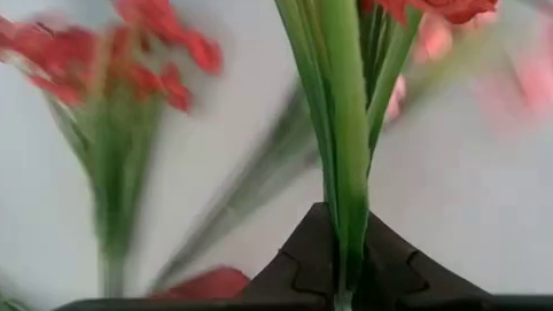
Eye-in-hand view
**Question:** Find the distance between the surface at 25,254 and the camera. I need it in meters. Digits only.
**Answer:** 0.313

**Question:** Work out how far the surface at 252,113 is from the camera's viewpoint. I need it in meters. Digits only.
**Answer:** 0.261

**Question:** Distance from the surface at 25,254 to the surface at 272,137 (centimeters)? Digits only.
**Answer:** 23.0

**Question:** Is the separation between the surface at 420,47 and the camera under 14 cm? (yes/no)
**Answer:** No

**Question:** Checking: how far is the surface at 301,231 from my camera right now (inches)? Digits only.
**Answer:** 3.2

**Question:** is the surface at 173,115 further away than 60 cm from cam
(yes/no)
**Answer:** No

